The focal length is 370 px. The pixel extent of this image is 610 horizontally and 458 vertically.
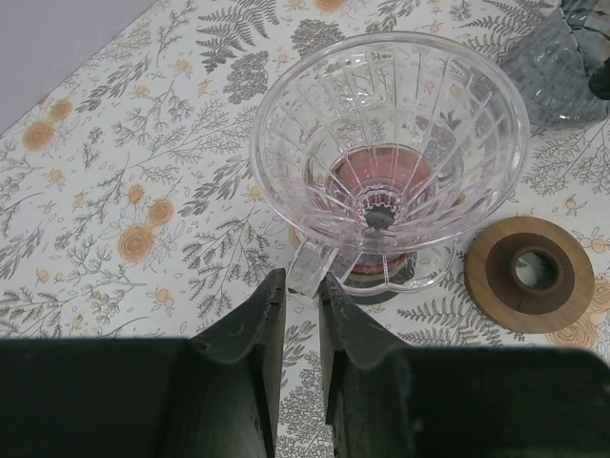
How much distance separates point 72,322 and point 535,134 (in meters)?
0.493

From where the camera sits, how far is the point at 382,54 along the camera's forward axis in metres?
0.160

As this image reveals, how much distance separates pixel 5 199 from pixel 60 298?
14.7 centimetres

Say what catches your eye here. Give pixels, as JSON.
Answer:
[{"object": "clear glass dripper", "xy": [391, 143]}]

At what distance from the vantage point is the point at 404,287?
0.330 metres

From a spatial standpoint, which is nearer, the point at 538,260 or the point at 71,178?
the point at 538,260

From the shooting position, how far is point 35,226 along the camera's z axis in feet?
1.338

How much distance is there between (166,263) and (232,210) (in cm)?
8.5

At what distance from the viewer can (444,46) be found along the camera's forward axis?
0.152m

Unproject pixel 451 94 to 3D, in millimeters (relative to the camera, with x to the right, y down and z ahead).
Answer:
(61, -58, 156)

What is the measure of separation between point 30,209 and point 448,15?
516 mm

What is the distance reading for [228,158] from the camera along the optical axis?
39.6 centimetres

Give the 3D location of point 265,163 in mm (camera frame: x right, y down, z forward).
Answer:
(-16, -27, 146)

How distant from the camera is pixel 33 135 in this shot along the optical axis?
444 millimetres

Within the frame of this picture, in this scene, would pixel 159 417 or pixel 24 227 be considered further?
pixel 24 227

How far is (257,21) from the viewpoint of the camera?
44.3 cm

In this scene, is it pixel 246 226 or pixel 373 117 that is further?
pixel 246 226

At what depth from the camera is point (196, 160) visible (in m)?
0.401
